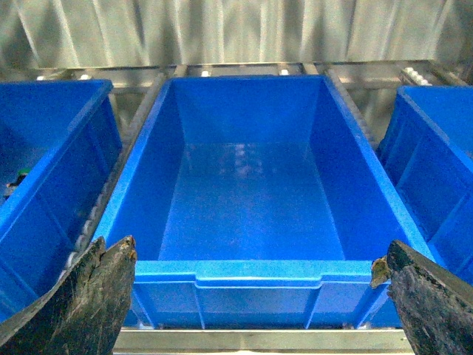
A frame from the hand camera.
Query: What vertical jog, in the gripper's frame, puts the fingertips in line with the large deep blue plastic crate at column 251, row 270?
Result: Nudge it 0.155 m down.
